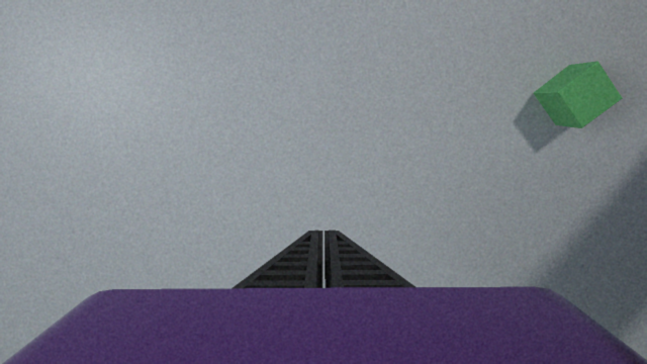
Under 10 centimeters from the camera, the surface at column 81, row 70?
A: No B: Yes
A
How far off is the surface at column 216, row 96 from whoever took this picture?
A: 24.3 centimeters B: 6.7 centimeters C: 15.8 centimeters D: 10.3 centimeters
A
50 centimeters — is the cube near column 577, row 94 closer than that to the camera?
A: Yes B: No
A
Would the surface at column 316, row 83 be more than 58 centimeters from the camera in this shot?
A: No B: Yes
A
